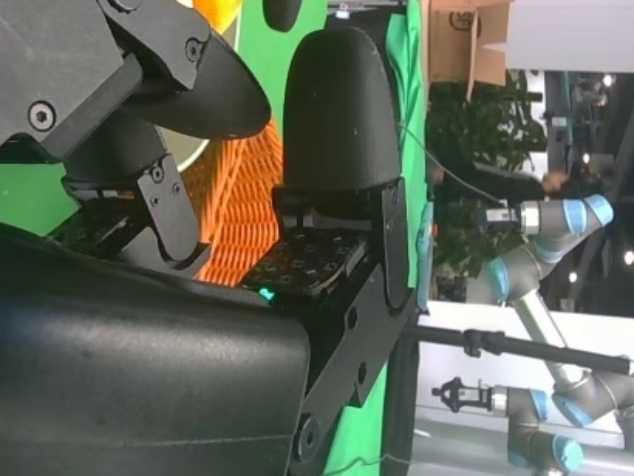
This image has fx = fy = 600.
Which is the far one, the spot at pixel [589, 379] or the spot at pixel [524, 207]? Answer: The spot at pixel [589, 379].
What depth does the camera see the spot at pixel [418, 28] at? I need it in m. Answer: 1.39 meters.
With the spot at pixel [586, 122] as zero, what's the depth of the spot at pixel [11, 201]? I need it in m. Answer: -5.04 meters.
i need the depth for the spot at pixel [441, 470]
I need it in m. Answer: 1.87 meters.
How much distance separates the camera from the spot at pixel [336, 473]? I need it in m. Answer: 0.89 meters.
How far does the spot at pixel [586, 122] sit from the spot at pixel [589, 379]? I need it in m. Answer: 4.27 meters.
